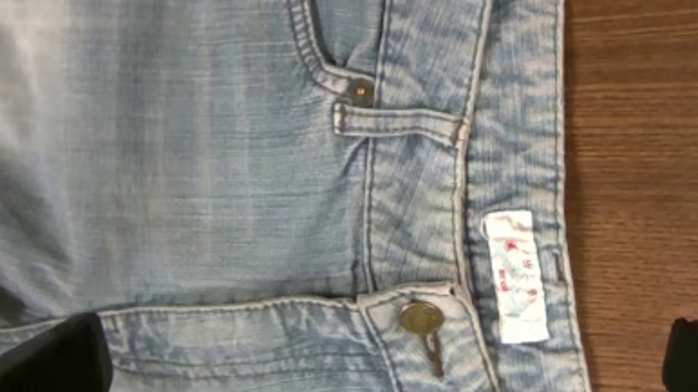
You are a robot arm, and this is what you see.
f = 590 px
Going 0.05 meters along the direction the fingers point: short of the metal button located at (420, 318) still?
yes
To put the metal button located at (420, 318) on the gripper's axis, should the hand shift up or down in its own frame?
down
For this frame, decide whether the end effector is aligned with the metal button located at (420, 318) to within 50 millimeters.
no
